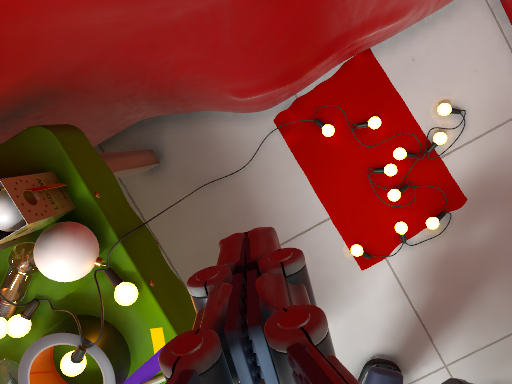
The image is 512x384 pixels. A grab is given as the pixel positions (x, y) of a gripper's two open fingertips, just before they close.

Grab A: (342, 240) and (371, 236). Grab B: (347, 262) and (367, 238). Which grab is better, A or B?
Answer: B

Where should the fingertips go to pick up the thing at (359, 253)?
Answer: [[352, 263], [365, 238]]

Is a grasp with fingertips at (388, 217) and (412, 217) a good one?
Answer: No

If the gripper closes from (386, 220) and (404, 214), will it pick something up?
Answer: No

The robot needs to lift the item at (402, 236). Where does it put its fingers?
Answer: [[391, 233], [410, 226]]

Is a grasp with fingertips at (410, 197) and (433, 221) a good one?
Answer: No

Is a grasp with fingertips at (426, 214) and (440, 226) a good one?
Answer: Yes

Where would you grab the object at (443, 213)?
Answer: [[426, 210], [443, 226]]

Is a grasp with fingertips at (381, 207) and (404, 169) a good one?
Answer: Yes

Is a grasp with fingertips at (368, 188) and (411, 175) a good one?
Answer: No

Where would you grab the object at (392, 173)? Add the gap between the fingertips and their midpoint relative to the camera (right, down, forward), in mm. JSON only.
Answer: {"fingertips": [[379, 162], [399, 201]], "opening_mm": 89, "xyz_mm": [269, -20, 850]}

